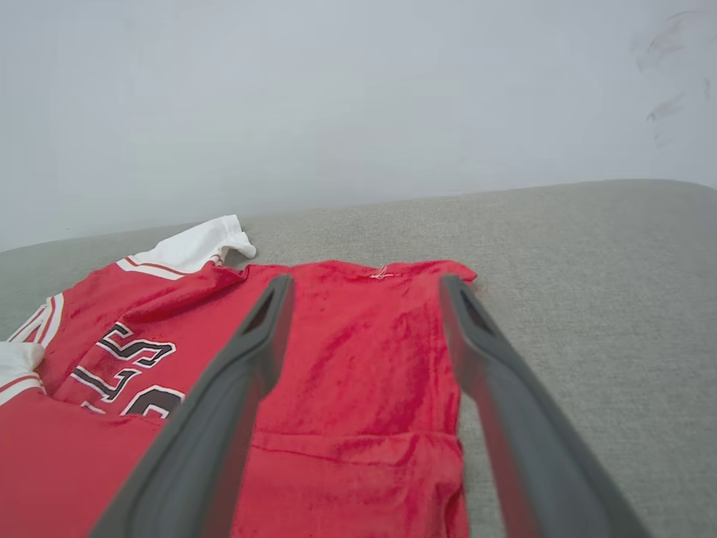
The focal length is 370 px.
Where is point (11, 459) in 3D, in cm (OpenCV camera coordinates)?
(-21.8, 12.0, 22.0)

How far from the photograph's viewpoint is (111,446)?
0.22 metres

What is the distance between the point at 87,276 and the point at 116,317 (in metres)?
0.11

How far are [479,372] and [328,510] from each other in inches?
5.71

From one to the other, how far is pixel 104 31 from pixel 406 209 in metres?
0.54

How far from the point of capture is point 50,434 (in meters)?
0.23

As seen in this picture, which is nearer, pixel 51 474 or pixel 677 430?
pixel 677 430

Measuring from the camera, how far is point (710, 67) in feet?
1.53

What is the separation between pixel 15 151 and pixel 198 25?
18.92 inches

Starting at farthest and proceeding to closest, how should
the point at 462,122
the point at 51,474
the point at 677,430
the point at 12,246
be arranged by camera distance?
the point at 12,246
the point at 462,122
the point at 51,474
the point at 677,430

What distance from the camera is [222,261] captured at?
369 mm

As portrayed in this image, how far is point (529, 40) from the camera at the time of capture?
479mm

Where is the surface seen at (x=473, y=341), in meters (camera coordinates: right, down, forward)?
(0.025, 0.016, 0.079)

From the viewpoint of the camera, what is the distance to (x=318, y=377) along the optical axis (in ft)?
0.78

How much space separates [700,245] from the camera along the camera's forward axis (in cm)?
29.0

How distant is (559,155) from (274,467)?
23.18 inches

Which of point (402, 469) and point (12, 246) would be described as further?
point (12, 246)

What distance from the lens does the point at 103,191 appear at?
0.71m

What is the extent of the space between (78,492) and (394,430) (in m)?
0.18

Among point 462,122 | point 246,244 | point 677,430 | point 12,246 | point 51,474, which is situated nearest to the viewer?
point 677,430

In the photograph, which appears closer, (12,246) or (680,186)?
(680,186)

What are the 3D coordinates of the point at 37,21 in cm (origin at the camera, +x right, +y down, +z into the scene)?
(-50.1, -38.7, 53.7)

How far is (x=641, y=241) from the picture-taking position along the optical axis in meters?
0.30
